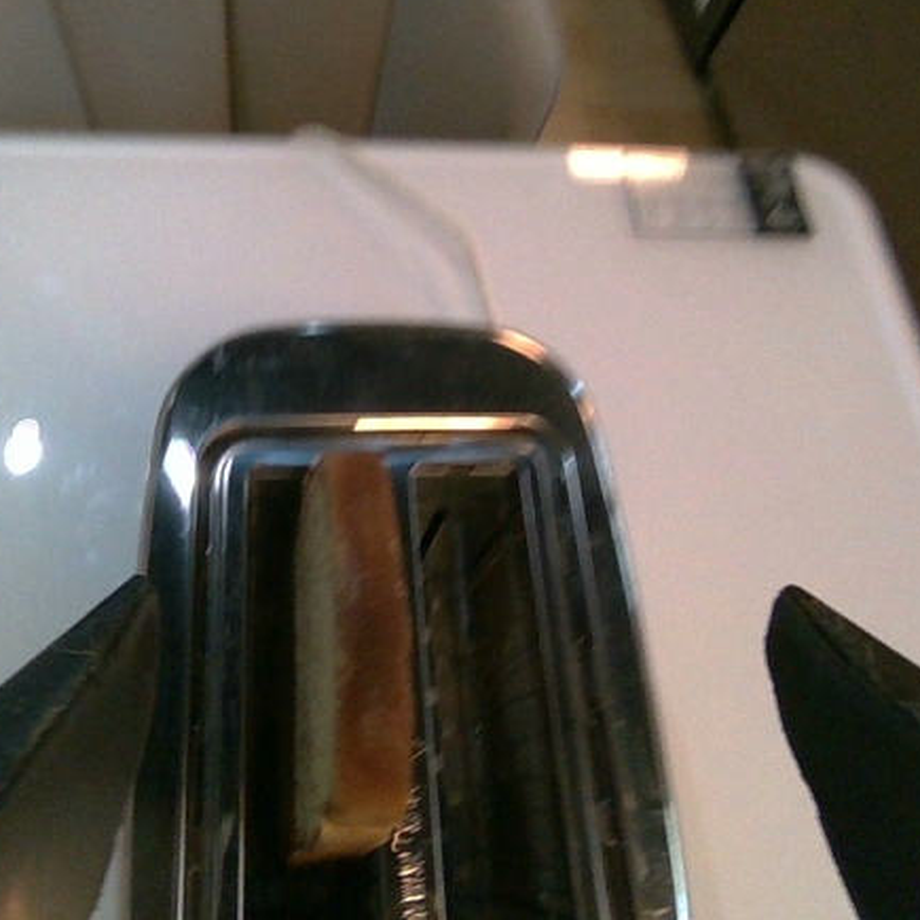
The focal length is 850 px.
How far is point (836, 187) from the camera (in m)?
0.625
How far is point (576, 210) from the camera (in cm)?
58.4
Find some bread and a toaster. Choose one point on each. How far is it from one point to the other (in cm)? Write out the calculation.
Bread: at (354, 646), depth ≈ 20.0 cm
Toaster: at (191, 542), depth ≈ 25.8 cm
Offset across the image ≈ 5.5 cm
Depth offset = 25.8 - 20.0 = 5.8 cm
Total distance = sqrt(offset across the image^2 + depth offset^2) = sqrt(5.5^2 + 5.8^2) = 8.0 cm
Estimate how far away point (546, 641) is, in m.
0.265
